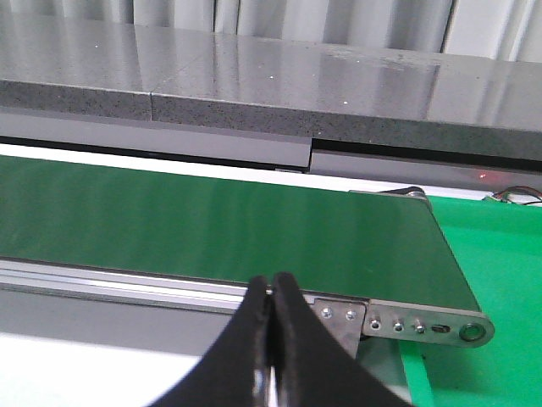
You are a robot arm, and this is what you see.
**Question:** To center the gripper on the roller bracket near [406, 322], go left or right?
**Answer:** right

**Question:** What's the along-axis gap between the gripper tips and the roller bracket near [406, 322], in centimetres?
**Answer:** 12.7

